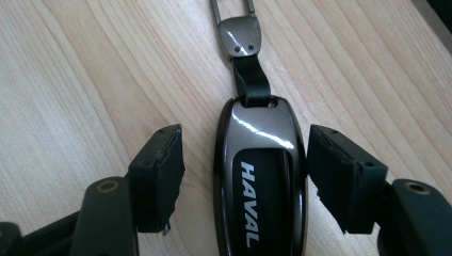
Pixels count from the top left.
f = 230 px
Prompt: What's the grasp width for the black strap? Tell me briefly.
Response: 1.5 cm or so.

